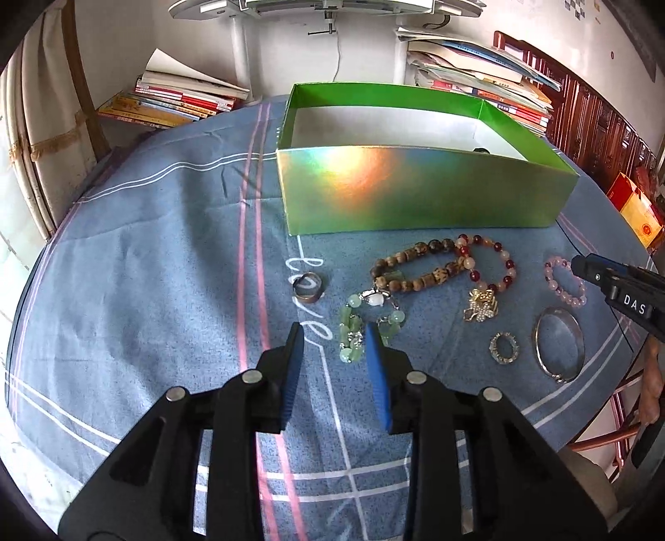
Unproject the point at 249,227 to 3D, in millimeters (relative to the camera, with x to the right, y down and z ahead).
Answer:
(-68, -30, 202)

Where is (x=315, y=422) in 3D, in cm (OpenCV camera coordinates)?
(-0.8, 8.1, 11.4)

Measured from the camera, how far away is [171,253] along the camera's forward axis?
0.606ft

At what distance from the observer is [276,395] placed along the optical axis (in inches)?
2.83

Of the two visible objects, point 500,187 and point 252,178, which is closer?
point 500,187

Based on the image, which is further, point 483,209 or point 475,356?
point 483,209

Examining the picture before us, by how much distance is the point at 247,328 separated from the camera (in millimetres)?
146

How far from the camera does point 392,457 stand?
0.329ft

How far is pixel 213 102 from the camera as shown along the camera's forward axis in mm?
371

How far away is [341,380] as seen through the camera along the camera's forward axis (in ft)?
0.422

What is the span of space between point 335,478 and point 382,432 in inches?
1.36

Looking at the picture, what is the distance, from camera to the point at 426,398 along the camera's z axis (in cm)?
6.6

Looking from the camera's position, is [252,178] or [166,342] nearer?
[166,342]

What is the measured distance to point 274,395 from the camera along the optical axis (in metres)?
0.072

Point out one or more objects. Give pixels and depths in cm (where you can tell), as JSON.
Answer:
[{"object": "green bead bracelet", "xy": [353, 333]}, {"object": "blue striped cloth", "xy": [166, 250], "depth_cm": 18.8}, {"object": "red-and-cream bead bracelet", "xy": [491, 266]}, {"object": "brown bead bracelet", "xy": [416, 266]}, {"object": "open green box", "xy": [416, 196], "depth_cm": 16.9}, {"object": "dark band ring", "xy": [309, 286]}]

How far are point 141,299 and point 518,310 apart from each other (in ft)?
0.938

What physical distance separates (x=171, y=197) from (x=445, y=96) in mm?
367

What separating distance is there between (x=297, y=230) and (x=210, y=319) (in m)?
0.089
